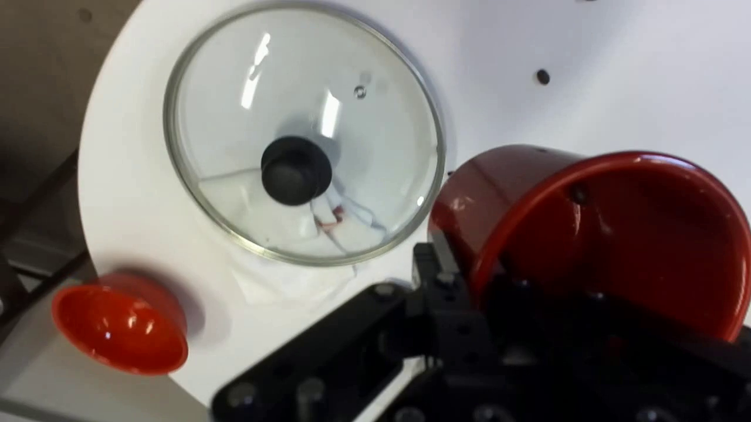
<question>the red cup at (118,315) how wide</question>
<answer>It measures about 0.151m.</answer>
